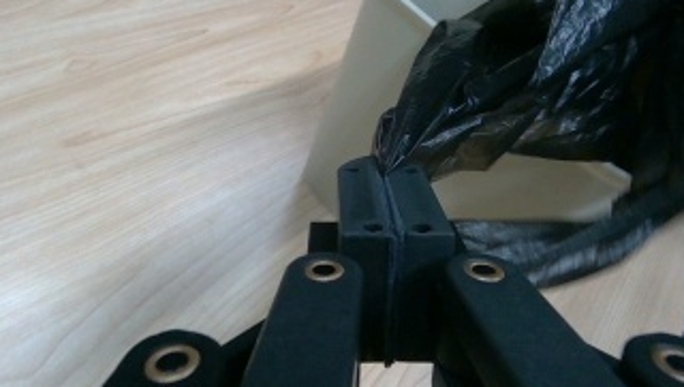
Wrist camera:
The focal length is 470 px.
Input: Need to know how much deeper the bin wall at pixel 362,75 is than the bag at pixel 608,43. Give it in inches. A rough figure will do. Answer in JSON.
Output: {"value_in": 4}
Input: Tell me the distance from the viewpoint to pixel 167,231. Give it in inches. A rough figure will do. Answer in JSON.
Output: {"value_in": 10}
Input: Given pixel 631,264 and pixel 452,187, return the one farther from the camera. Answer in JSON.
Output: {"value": "pixel 631,264"}
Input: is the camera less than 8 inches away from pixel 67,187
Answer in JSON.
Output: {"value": false}
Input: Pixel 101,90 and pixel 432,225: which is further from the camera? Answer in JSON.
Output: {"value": "pixel 101,90"}
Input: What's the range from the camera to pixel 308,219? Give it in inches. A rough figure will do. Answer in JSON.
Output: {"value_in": 11}
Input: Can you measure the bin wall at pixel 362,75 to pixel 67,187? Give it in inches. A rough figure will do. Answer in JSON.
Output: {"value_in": 7}
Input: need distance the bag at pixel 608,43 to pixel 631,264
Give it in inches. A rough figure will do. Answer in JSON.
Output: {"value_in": 12}
